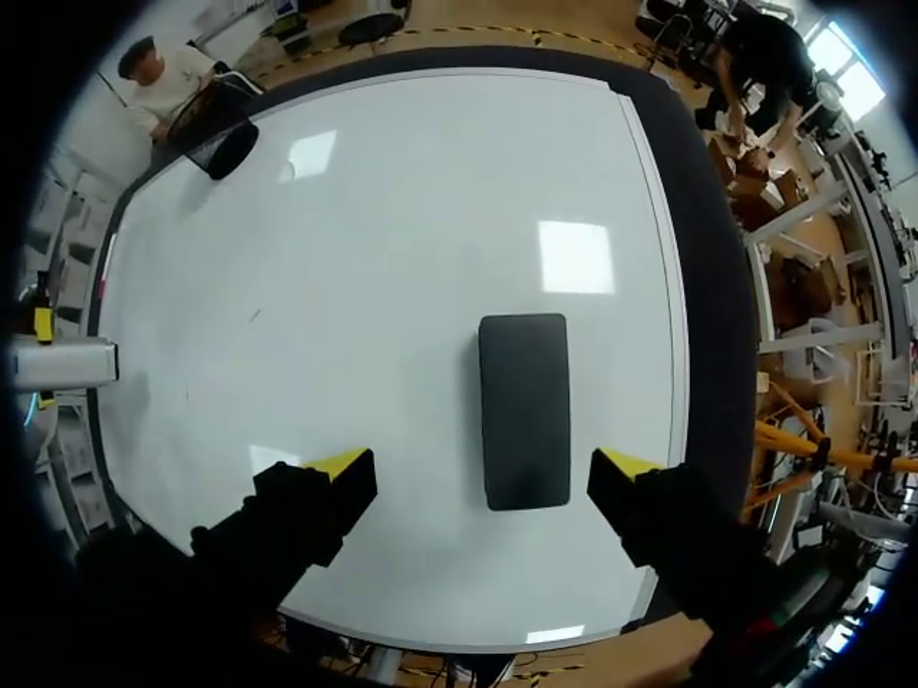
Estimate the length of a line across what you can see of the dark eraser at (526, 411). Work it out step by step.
Real size ≈ 4.7 cm
Endpoints: (481, 414), (569, 410)
Apparent size = √((569 − 481)² + (414 − 410)²) = 88 px
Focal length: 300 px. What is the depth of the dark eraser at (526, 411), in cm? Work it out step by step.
Depth = focal length × real size ÷ apparent size = 300 × 4.7 ÷ 88 = 16.0 cm
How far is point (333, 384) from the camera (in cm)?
19.5
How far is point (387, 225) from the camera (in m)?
0.204
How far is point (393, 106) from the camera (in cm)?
21.7
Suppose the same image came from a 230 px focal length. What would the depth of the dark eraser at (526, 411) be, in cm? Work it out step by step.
Depth = focal length × real size ÷ apparent size = 230 × 4.7 ÷ 88 = 12.3 cm
